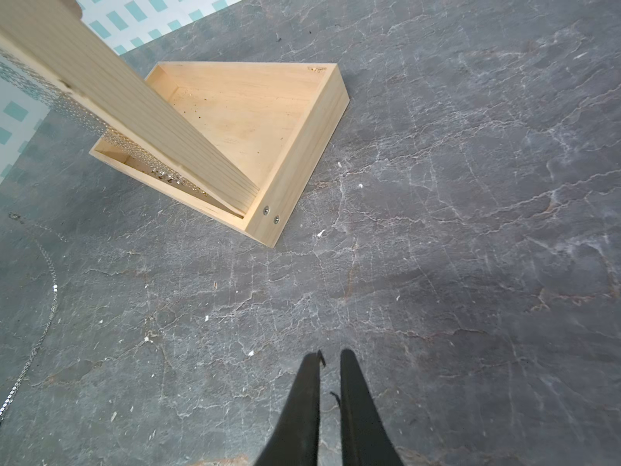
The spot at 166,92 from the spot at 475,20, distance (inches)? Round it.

16 inches

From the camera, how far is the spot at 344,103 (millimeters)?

241 millimeters

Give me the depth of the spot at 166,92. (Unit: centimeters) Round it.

40 centimeters

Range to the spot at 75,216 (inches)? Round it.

15 inches

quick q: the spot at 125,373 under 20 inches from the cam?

Yes

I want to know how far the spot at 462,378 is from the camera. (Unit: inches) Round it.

5 inches

